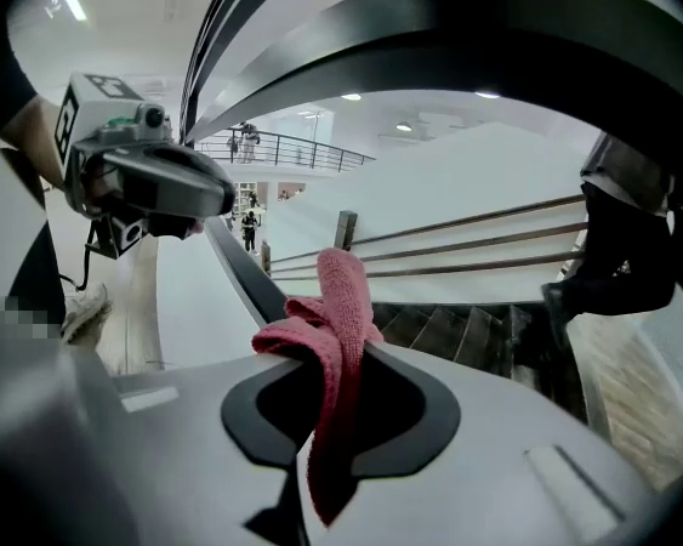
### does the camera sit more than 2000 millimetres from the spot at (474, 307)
No.

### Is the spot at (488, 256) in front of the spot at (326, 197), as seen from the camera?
Yes.

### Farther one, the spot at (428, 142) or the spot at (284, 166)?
The spot at (284, 166).

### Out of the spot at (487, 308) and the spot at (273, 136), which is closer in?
The spot at (487, 308).

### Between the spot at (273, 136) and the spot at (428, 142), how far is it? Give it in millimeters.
4231 millimetres.

